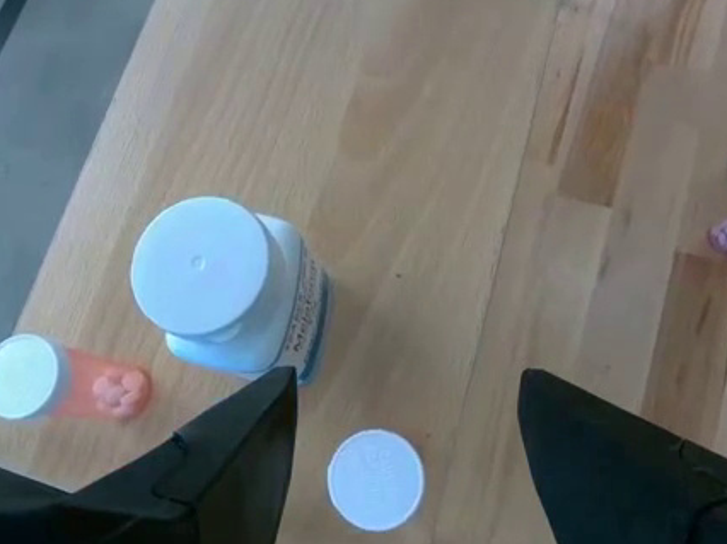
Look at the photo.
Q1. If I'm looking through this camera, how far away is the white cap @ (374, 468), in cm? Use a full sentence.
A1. The estimated depth of the white cap @ (374, 468) from the camera is 14.9 cm.

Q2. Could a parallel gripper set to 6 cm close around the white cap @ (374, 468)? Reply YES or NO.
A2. YES.

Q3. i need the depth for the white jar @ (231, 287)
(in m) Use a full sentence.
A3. Looking through the camera, the white jar @ (231, 287) is about 0.144 m away.

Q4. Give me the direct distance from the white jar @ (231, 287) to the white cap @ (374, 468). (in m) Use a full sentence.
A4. The estimated distance from the white cap @ (374, 468) to the white jar @ (231, 287) is 0.061 m.

